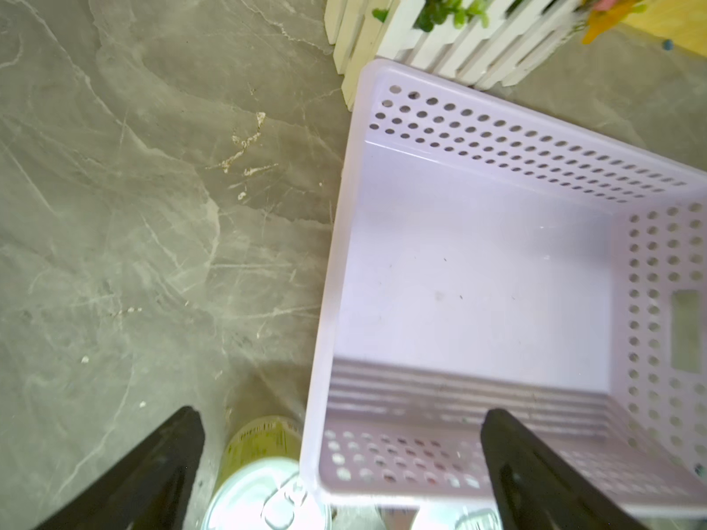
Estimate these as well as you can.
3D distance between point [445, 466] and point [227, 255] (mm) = 219
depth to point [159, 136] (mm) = 229
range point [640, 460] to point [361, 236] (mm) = 319
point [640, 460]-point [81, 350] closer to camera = point [81, 350]
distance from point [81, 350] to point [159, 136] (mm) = 162
